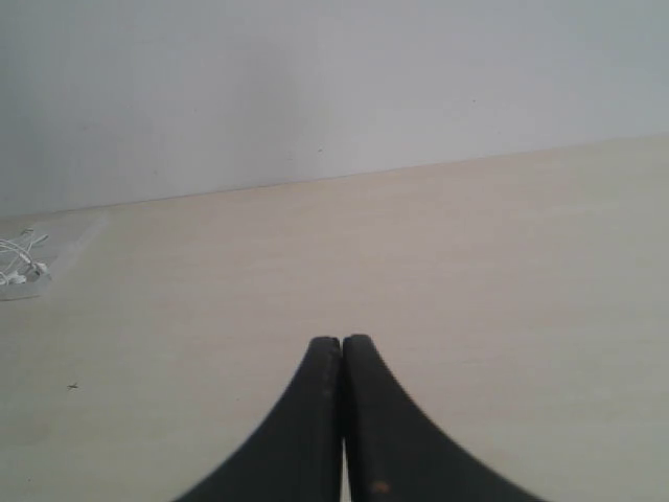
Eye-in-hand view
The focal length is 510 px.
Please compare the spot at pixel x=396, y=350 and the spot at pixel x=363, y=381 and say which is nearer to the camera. spot at pixel x=363, y=381
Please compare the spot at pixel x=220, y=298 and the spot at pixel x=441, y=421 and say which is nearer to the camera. spot at pixel x=441, y=421
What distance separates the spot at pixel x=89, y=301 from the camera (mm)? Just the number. 550
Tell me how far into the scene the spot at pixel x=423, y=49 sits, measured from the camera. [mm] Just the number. 625
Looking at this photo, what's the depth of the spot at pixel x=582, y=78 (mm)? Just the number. 629
